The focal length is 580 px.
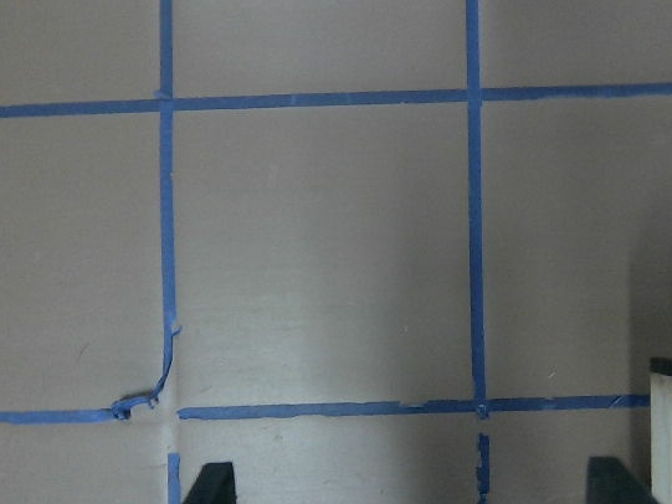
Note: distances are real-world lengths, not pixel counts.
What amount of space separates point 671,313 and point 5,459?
0.526 metres

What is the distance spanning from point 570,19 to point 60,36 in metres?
0.400

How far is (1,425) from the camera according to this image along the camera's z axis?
1.475 ft

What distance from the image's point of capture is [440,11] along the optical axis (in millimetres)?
454

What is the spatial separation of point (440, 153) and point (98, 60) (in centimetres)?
27.6

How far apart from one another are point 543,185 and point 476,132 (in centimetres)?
6.7

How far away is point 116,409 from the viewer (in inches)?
17.60

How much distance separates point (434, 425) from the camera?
0.437 m

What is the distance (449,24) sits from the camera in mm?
453

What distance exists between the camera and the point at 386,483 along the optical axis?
0.436 metres

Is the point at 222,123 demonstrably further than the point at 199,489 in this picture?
Yes

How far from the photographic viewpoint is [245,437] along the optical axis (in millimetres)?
442

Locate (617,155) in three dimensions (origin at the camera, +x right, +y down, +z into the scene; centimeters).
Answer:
(22.0, -7.5, 44.3)

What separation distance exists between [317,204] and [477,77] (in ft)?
0.524

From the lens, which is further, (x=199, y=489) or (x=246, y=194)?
(x=246, y=194)

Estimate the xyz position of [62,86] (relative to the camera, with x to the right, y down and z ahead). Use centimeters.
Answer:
(-21.2, -12.9, 46.2)

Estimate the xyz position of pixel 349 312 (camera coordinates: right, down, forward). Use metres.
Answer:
(0.011, 0.047, 0.445)

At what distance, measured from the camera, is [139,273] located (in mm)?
452

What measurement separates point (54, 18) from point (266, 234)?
9.36 inches

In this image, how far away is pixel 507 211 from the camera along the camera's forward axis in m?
0.444
